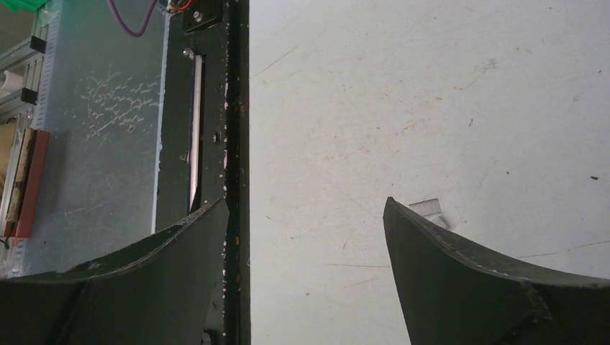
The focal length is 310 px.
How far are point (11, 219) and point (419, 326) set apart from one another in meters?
0.70

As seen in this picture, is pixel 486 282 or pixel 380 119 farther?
pixel 380 119

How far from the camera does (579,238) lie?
231mm

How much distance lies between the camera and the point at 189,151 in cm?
42.1

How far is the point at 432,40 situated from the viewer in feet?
1.01

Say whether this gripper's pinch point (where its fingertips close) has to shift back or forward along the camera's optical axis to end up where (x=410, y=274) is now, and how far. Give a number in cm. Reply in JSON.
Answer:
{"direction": "back", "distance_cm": 3.9}

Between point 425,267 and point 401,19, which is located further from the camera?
point 401,19

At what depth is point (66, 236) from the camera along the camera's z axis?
51.2cm

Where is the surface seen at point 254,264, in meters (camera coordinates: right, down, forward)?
(-0.060, 0.104, 0.350)

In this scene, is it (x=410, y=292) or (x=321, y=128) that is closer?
(x=410, y=292)

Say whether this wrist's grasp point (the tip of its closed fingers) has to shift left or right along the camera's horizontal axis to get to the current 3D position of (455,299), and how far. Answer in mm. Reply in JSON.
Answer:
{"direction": "right", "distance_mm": 39}

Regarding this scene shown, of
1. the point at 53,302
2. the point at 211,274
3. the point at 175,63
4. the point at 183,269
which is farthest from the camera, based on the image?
the point at 175,63

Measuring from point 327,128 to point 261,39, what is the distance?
0.17 meters

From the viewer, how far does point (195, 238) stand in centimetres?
10.6

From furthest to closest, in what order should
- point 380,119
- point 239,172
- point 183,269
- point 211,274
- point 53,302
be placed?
point 239,172 > point 380,119 > point 211,274 > point 183,269 > point 53,302

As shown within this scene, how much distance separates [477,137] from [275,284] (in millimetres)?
247

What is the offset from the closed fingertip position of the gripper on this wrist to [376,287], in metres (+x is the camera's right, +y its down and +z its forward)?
(0.066, 0.090, 0.139)

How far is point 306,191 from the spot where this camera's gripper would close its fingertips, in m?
0.19

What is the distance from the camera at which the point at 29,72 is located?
687 mm

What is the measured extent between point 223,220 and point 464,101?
0.813ft

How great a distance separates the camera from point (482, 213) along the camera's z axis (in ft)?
0.86

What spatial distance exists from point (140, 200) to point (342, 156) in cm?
30.9

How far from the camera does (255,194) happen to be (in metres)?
0.37

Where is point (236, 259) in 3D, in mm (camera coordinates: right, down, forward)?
(-85, 104, 369)

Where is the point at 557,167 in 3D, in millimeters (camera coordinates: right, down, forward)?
(199, -4, 245)

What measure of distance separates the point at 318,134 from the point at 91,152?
0.42 meters

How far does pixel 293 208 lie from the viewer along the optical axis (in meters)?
0.34
